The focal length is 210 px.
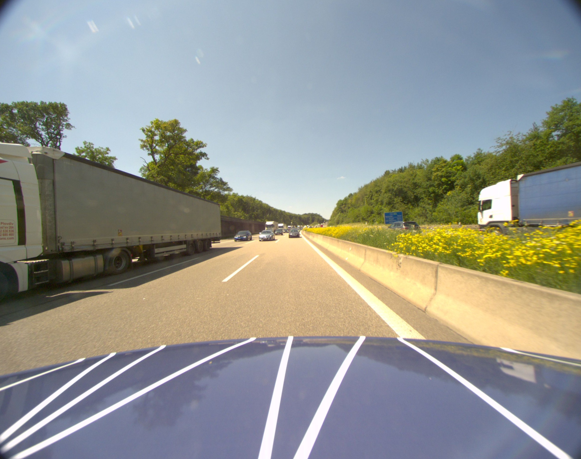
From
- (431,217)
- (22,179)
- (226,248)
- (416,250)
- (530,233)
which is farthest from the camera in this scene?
(431,217)

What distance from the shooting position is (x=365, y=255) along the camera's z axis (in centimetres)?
696

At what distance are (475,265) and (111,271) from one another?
10.5m

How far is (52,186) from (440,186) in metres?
63.5

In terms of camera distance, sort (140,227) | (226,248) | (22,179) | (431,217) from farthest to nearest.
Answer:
(431,217) > (226,248) > (140,227) > (22,179)

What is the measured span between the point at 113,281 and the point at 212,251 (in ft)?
30.6

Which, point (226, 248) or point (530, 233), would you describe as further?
point (226, 248)

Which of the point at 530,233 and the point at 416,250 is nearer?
the point at 416,250

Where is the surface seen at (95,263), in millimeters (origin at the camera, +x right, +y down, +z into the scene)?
(-6606, 1168, 7232)

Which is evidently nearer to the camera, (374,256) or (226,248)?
(374,256)

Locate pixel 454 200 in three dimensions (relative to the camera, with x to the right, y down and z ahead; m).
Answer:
(32.43, -5.71, 41.96)

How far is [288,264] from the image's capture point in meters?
9.85

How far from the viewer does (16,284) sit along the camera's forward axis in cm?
534

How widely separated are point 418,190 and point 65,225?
74884 mm

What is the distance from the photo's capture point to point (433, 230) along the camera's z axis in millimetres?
16189

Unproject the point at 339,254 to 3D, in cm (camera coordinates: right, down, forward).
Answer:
(246, 126, 1057)

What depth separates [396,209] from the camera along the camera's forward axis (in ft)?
213

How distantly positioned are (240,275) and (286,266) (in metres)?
2.23

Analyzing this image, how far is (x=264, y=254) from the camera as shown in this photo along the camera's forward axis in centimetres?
1379

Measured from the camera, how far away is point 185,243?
13354 mm

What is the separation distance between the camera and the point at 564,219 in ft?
33.9

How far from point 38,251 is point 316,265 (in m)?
8.70

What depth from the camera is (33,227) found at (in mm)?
5565
